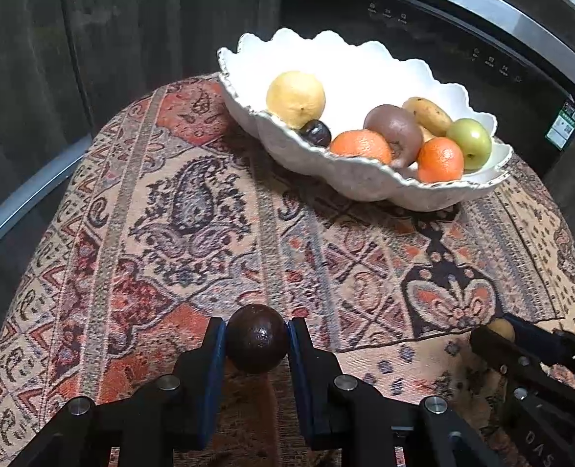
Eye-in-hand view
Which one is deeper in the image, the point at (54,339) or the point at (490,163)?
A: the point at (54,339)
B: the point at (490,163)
B
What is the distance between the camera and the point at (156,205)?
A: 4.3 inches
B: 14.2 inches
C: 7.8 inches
C
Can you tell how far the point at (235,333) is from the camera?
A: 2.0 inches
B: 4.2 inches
B
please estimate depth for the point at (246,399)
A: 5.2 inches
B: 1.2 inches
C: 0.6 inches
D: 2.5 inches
A
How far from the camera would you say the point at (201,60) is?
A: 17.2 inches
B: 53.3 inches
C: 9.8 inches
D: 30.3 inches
A
